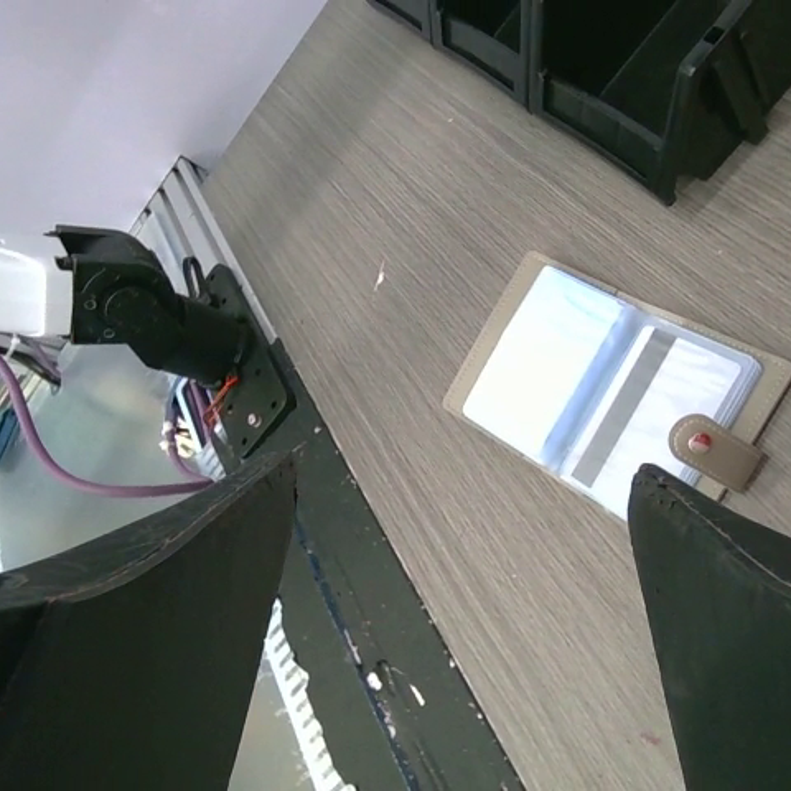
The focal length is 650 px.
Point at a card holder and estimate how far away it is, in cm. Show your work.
Pixel: (597, 383)
Edges: (577, 489), (656, 307)
Span in the image = sqrt((656 - 577)^2 + (489 - 307)^2) = 198 px
Actual span: about 10.2 cm
Distance from the camera = focal length * actual span / span in the image = 650 * 10.2 / 198 = 33.5 cm
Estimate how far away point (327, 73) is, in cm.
58.7
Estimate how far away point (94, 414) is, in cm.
68.7
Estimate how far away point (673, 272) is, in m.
0.334
